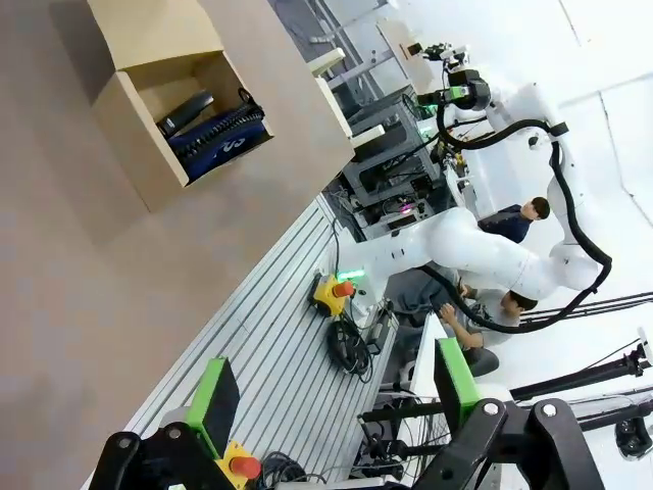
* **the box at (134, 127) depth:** 39.9 cm
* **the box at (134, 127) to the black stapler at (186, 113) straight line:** 12.1 cm
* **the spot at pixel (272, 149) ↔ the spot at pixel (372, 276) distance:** 43.8 cm
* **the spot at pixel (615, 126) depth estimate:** 291.1 cm
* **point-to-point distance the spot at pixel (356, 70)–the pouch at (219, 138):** 210.0 cm
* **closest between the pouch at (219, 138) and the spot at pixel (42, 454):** the spot at pixel (42, 454)
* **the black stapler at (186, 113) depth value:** 50.5 cm
